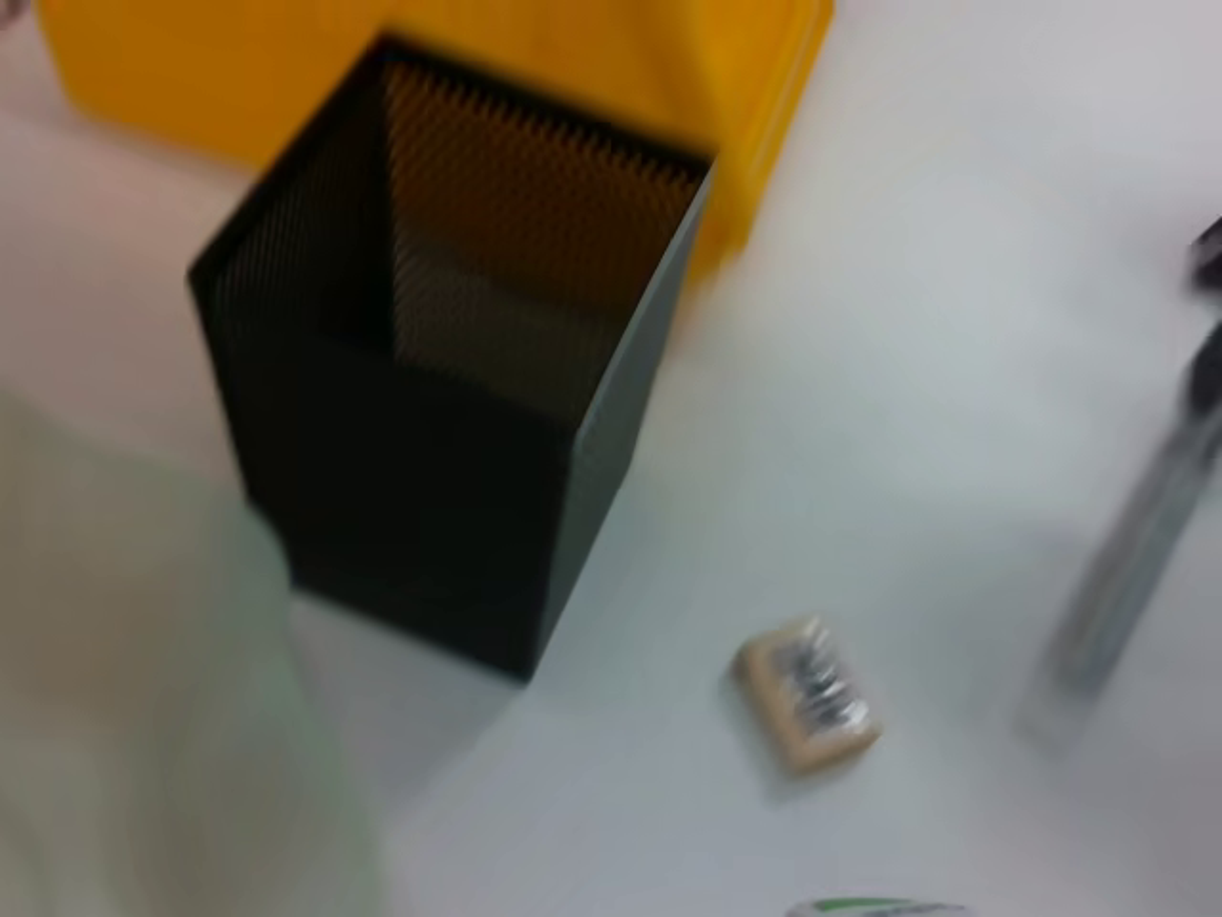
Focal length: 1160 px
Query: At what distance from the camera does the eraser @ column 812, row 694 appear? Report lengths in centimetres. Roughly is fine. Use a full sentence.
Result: The eraser @ column 812, row 694 is at a depth of 28 cm.
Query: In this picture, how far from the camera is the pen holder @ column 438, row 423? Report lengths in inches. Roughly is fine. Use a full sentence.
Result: The distance from the camera to the pen holder @ column 438, row 423 is 8 in.
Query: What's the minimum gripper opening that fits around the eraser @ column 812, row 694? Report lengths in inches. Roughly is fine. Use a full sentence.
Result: The real-world width of the eraser @ column 812, row 694 is close to 1 in.
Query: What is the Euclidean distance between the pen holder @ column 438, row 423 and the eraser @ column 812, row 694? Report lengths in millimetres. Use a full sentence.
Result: The eraser @ column 812, row 694 lies at a distance from the pen holder @ column 438, row 423 of about 125 mm.
